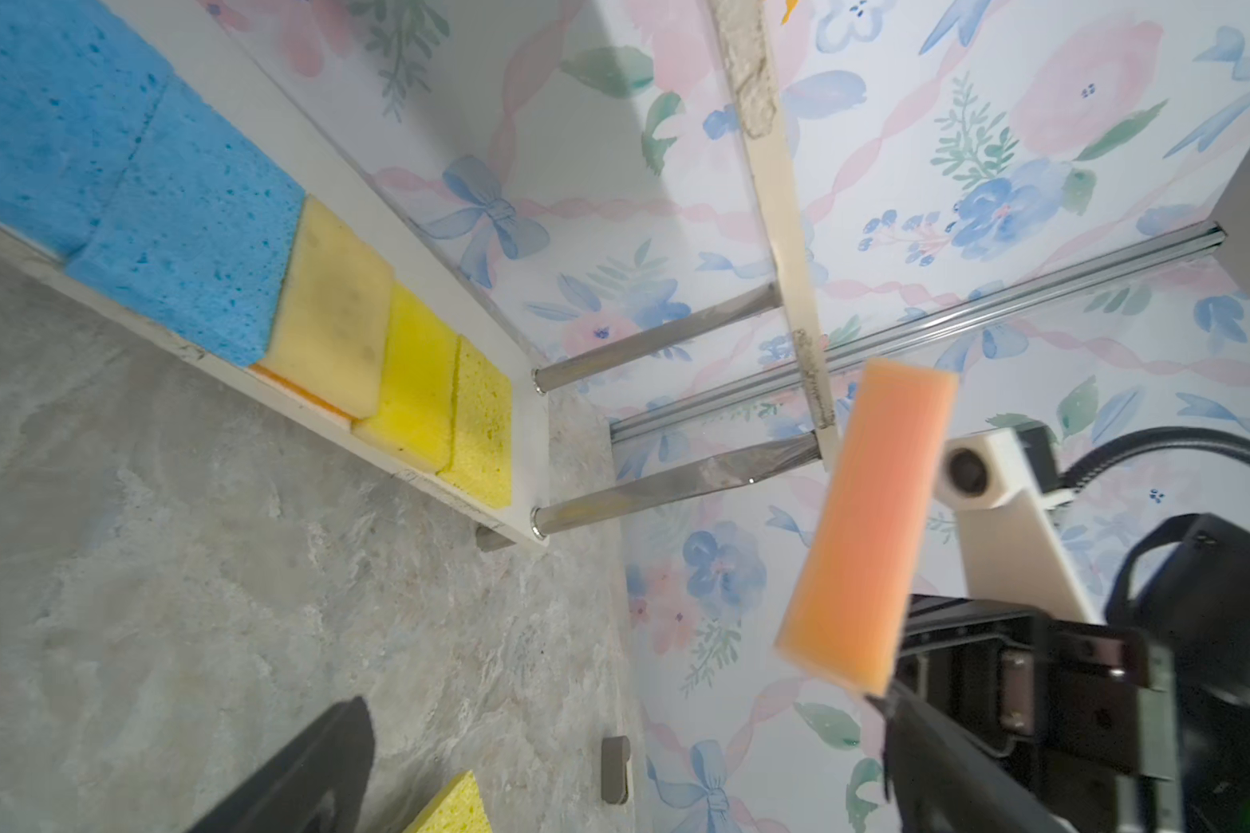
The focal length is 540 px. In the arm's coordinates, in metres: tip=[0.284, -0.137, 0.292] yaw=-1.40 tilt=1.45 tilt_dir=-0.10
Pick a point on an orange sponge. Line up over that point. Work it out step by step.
Orange sponge: at (838, 636)
Spot straight below the gripper: left of the picture
Gap right in the picture ≈ 0.073 m
Gap up in the picture ≈ 0.040 m
Picture right, in the arm's axes = (cos(yaw), sin(yaw)) = (cos(-1.40), sin(-1.40)) = (0.170, -0.985)
Picture up, in the arm's axes = (-sin(yaw), cos(yaw)) = (0.985, 0.170)
Move = gap right × picture right + gap up × picture up = 0.073 × (0.170, -0.985) + 0.040 × (0.985, 0.170) = (0.052, -0.065) m
Goal = tip + move = (0.284, -0.137) + (0.052, -0.065) = (0.336, -0.202) m
Distance to move = √(0.052² + (-0.065)²) = 0.083 m
Lined up before the move (within 0.02 m)? 0.083 ≥ 0.02, so no
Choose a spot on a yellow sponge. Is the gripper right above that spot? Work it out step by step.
Yellow sponge: at (333, 304)
Spot straight below the gripper: left of the picture
Gap right in the picture ≈ -0.006 m (measured in the arm's xy plane; from this camera angle, the point appears right of the landing spot)
Gap up in the picture ≈ 0.250 m
Picture right, in the arm's axes = (cos(yaw), sin(yaw)) = (cos(-1.40), sin(-1.40)) = (0.170, -0.985)
Picture up, in the arm's axes = (-sin(yaw), cos(yaw)) = (0.985, 0.170)
Move = gap right × picture right + gap up × picture up = -0.006 × (0.170, -0.985) + 0.250 × (0.985, 0.170) = (0.245, 0.048) m
Goal = tip + move = (0.284, -0.137) + (0.245, 0.048) = (0.529, -0.089) m
Distance to move = √(0.245² + 0.048²) = 0.250 m
Lined up (within 0.02 m)? 0.250 ≥ 0.02, so no
